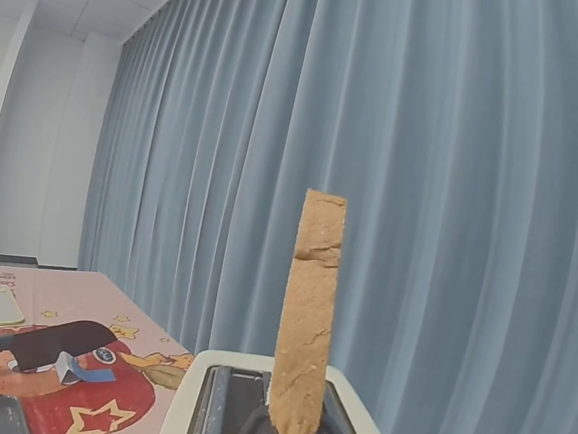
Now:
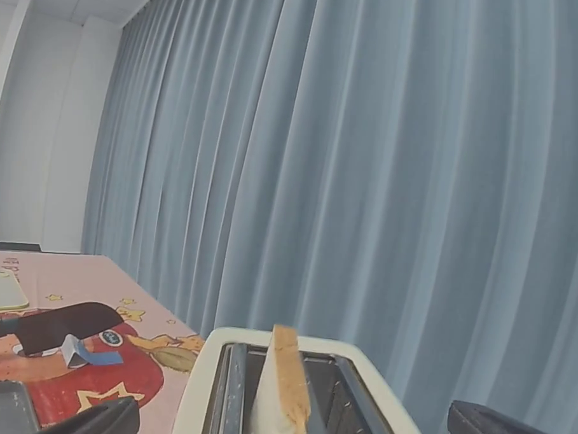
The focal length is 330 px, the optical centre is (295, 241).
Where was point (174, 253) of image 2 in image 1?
[170, 269]
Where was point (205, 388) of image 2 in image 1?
[188, 409]
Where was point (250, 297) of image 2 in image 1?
[245, 312]
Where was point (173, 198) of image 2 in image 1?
[170, 213]
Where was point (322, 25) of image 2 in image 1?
[316, 45]
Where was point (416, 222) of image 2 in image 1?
[408, 240]
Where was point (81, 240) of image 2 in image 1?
[78, 253]
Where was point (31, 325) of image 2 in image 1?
[26, 341]
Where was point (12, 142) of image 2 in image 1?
[11, 154]
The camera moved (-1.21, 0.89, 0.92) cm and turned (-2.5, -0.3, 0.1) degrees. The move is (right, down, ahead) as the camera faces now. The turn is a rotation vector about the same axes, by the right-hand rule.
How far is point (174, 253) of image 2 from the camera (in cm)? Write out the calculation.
In image 1: (170, 269)
Lens distortion: small
Corrected for the turn = (170, 269) rotated by (2.5, 0.3, -0.1) degrees = (172, 255)
Parallax in x = 172 - 174 = -2 px, too small to triangulate
Depth by eye: about 170.7 cm
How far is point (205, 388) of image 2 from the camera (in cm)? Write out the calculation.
In image 1: (188, 409)
Lens distortion: too large to triangulate
Depth by eye: about 17.5 cm
